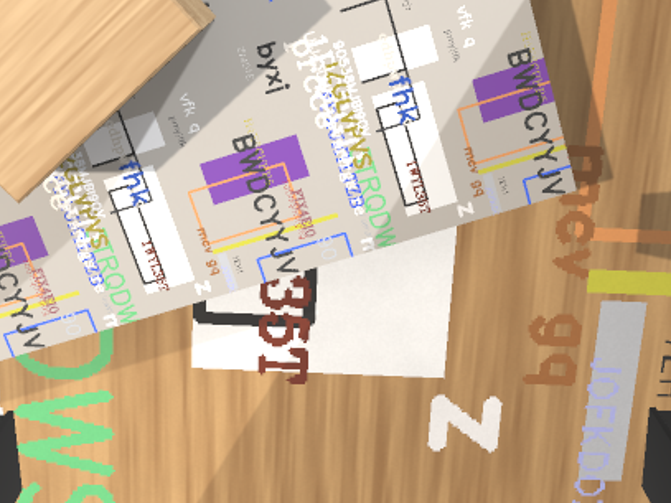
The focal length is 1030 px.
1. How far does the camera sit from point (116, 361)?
0.26 metres
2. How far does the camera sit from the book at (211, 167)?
0.24 metres
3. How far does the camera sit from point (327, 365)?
0.27 metres
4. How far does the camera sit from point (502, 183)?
0.24 metres
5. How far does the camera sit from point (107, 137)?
0.23 metres
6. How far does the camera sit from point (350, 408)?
0.27 metres
